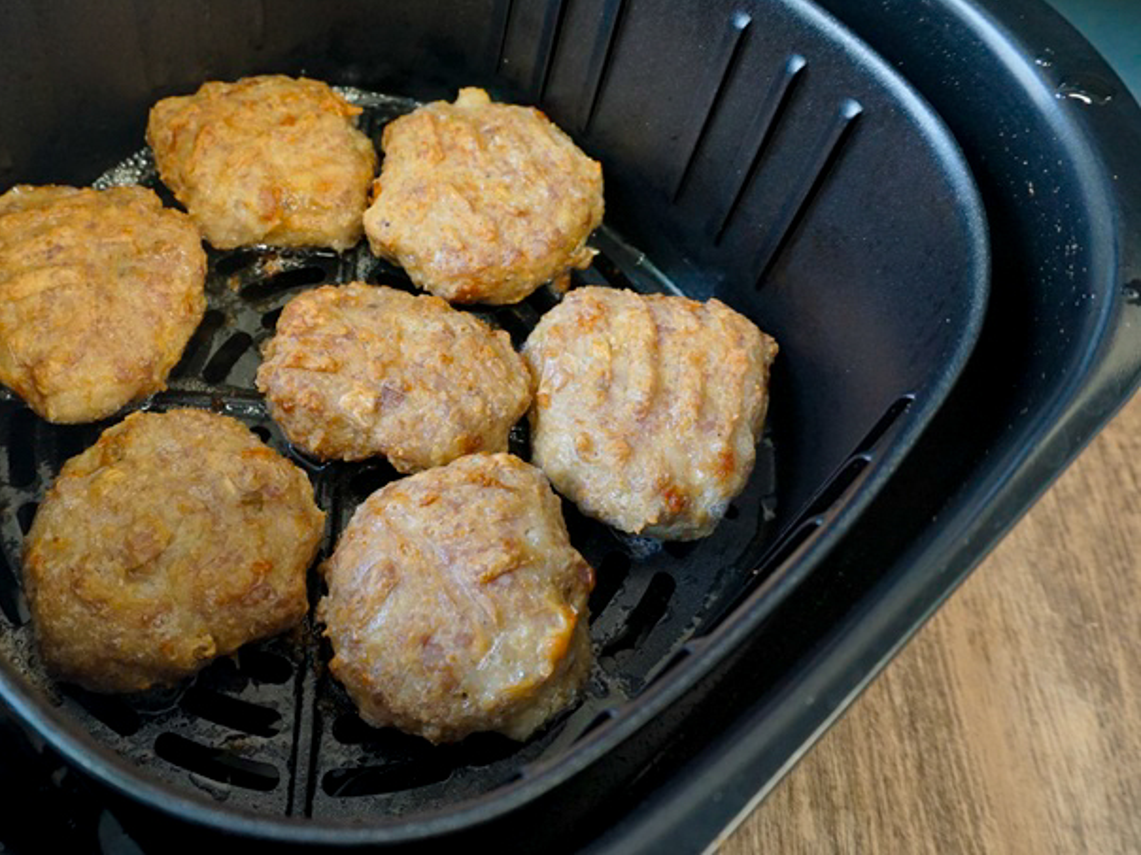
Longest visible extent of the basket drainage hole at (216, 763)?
2.7 cm
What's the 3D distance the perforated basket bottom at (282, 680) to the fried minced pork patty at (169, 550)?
3.8 cm
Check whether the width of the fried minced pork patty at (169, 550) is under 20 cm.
Yes
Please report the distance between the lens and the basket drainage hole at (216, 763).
31.4 cm
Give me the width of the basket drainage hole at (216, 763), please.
0.6 cm
